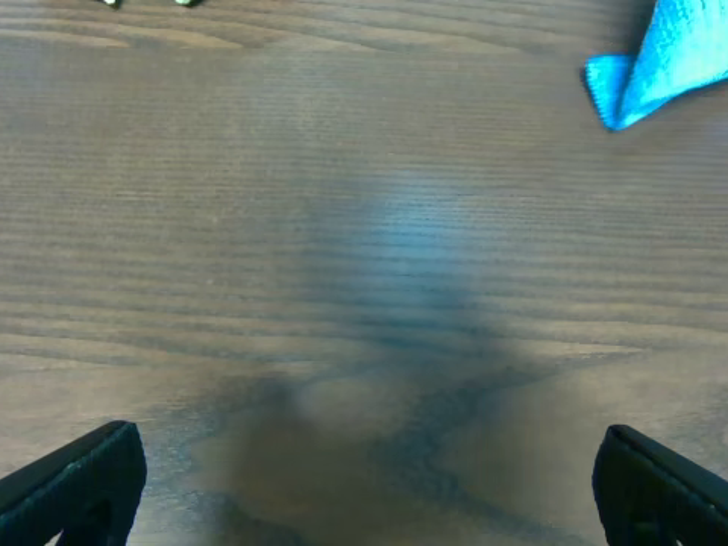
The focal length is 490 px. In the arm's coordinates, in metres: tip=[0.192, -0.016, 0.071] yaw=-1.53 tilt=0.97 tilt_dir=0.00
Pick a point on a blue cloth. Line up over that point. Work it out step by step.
Blue cloth: at (713, 38)
Going straight down, the gripper lands at: (345, 492)
Gap right in the image ≈ 0.197 m
Gap up in the image ≈ 0.230 m
Image right, in the arm's axes = (cos(yaw), sin(yaw)) = (cos(-1.53), sin(-1.53)) = (0.041, -0.999)
Image up, in the arm's axes = (-sin(yaw), cos(yaw)) = (0.999, 0.041)
Move = gap right × image right + gap up × image up = 0.197 × (0.041, -0.999) + 0.230 × (0.999, 0.041) = (0.238, -0.187) m
Target = tip + move = (0.192, -0.016) + (0.238, -0.187) = (0.430, -0.203) m
Distance to move = √(0.238² + (-0.187)²) = 0.303 m
Already lined up (within 0.02 m)? 0.303 ≥ 0.02, so no
